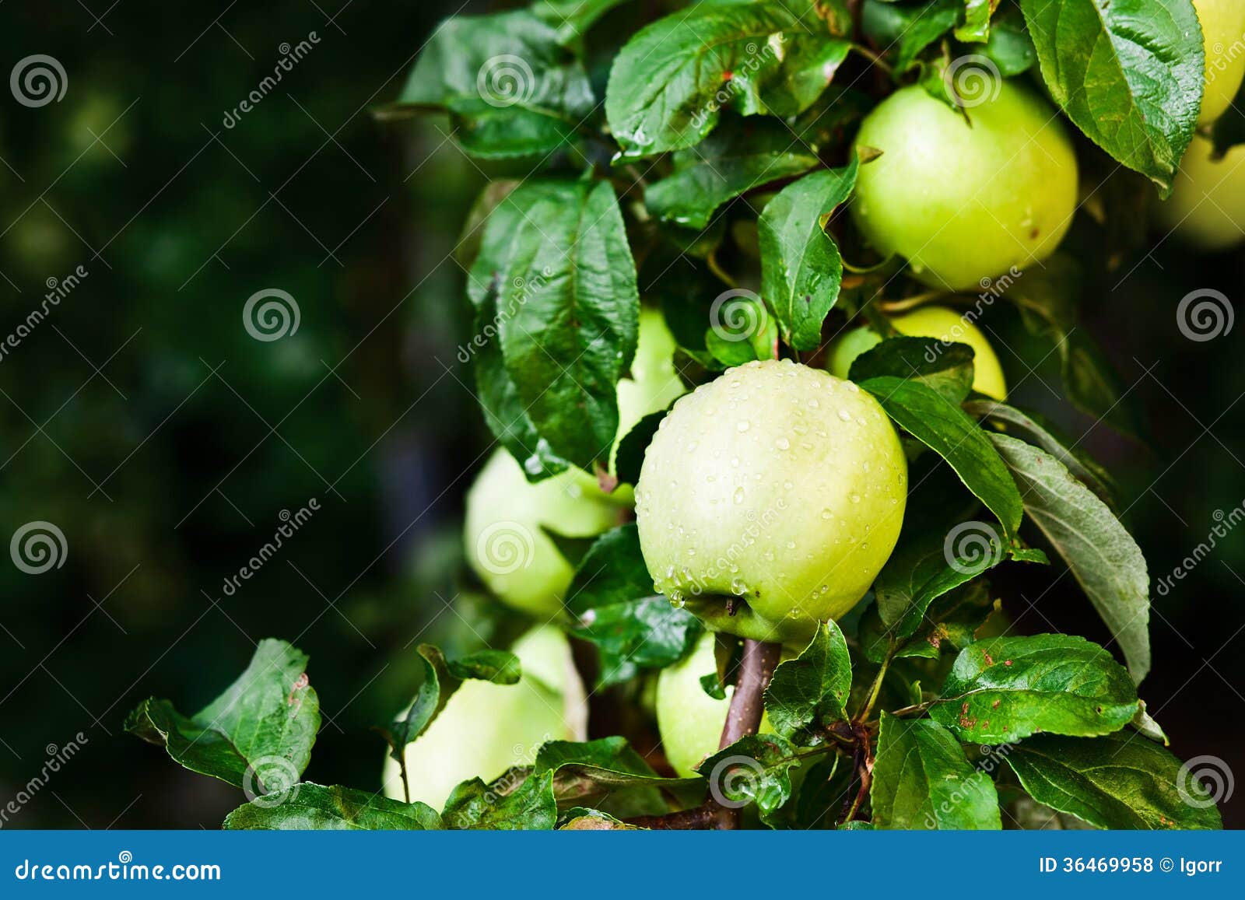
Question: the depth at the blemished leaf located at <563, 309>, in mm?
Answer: ~510 millimeters.

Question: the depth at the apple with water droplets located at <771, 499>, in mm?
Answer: ~430 millimeters.

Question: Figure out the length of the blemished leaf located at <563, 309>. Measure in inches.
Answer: ~3.3 inches.

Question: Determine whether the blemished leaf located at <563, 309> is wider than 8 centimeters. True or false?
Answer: False.

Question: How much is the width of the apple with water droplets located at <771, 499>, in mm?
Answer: ~70 millimeters.

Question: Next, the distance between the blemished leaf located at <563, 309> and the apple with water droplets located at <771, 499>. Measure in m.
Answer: ~0.110 meters.

